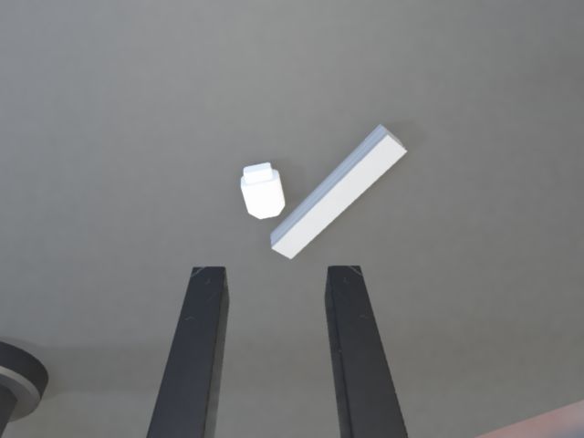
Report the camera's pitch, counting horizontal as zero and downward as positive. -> 52 deg
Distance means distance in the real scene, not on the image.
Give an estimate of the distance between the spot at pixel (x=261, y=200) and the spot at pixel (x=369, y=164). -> 5.9 centimetres
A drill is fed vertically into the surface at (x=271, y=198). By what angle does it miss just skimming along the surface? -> 90 deg
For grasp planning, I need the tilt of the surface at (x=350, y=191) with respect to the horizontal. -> 0 deg
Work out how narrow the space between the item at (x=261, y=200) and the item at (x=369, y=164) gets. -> 1.1 centimetres
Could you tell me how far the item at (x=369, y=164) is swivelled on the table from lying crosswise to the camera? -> 50 deg
